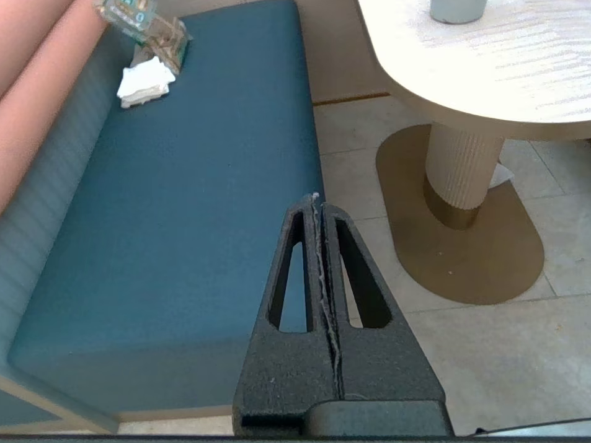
Question: Give me the range from the camera to the bench seat seen at (190,216). [m] Format: JSON
Answer: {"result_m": 0.706}

Question: Is point (141,327) or point (338,118) the nearer one? Format: JSON
Answer: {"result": "point (141,327)"}

Question: If I'm looking through this camera, how far away is point (106,74), in m? Format: JSON
Answer: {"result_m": 1.009}

Question: Say how far point (106,74) is from the bench seat seen at (190,216). [m] Format: JSON
Answer: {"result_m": 0.559}

Question: distance camera point (498,210)
[m] Format: JSON
Answer: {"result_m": 1.174}

Question: Tell me how far into the scene point (327,85) sits, measured from the camera. [m] Format: JSON
Answer: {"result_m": 1.661}

Question: How far is point (498,56) from me, looking through this camera, in m? Format: JSON
Answer: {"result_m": 0.426}

Question: distance from point (498,210) to point (327,85), in m? Format: JSON
Answer: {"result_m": 0.845}

